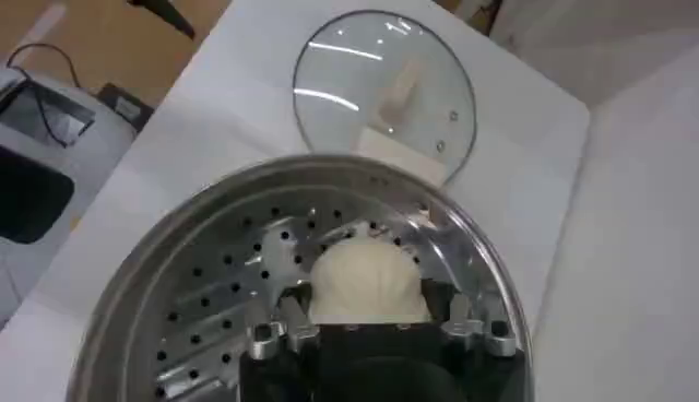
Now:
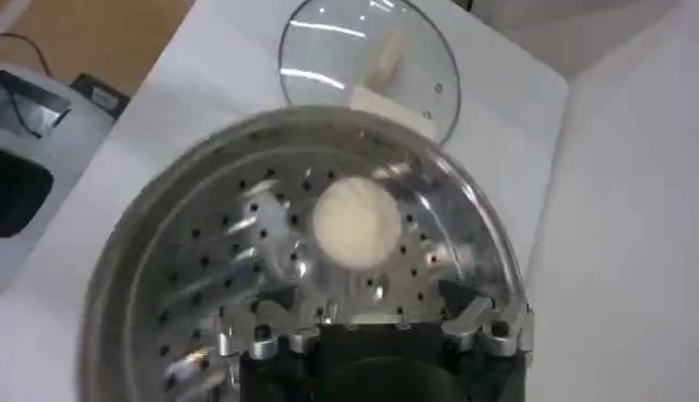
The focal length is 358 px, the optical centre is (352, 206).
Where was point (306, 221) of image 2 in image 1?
[310, 263]
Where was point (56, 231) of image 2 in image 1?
[67, 253]
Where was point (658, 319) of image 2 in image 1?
[680, 379]
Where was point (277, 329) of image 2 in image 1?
on the gripper
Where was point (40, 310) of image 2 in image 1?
[48, 332]
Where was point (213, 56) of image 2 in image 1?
[228, 81]
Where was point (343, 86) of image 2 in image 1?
[357, 108]
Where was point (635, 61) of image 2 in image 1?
[662, 94]
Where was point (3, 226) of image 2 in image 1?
[23, 232]
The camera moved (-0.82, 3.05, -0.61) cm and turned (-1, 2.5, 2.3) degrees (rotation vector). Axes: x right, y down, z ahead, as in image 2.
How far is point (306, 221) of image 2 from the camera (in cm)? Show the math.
Same point in image 1: (310, 263)
Lens distortion: small
Without the rotation = (310, 263) rotated by (1, -2.5, -2.3) degrees = (296, 259)
Disparity in y = 259 − 221 = 38 px
Pixels from centre = 259 − 206 = 53 px
Depth = (focal length × move down − pixels from centre × move ahead) ÷ disparity = (358 × 3.05 − 53 × (-0.61)) ÷ 38 = (1091.9 − (-32.33)) ÷ 38 = 1124.23 ÷ 38 = 29.6 cm
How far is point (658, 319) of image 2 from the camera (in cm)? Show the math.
Same point in image 1: (680, 379)
Lens distortion: small
Without the rotation = (680, 379) rotated by (1, -2.5, -2.3) degrees = (656, 353)
Disparity in y = 353 − 319 = 34 px
Pixels from centre = 353 − 206 = 147 px
Depth = (focal length × move down − pixels from centre × move ahead) ÷ disparity = (358 × 3.05 − 147 × (-0.61)) ÷ 34 = (1091.9 − (-89.67)) ÷ 34 = 1181.57 ÷ 34 = 34.8 cm
